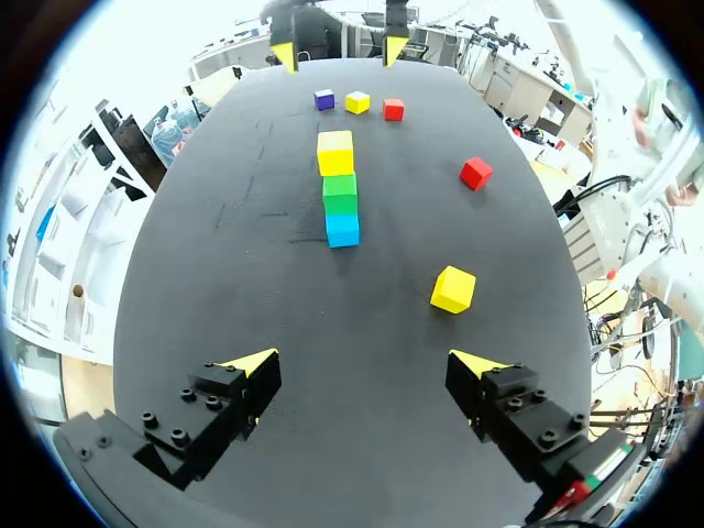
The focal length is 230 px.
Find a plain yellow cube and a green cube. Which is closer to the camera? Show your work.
Plain yellow cube: pixel (358, 101), depth ≈ 31.5 cm
Green cube: pixel (338, 187), depth ≈ 19.2 cm
Depths: 19.2 < 31.5
Closer: green cube
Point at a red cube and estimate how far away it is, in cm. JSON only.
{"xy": [475, 175], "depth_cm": 25.8}
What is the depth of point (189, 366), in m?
0.181
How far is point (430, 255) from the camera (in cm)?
23.7
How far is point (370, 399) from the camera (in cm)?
18.2
